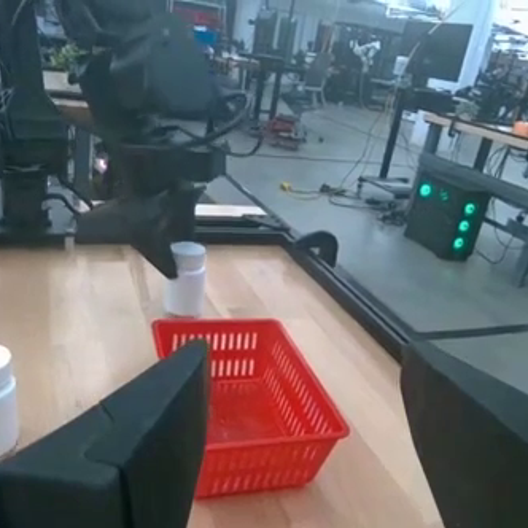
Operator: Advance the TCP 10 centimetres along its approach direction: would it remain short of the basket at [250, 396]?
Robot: Yes
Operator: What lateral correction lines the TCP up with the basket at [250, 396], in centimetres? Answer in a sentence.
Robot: The left/right gap between the gripper fingers and the basket at [250, 396] measures 1.7 centimetres left.
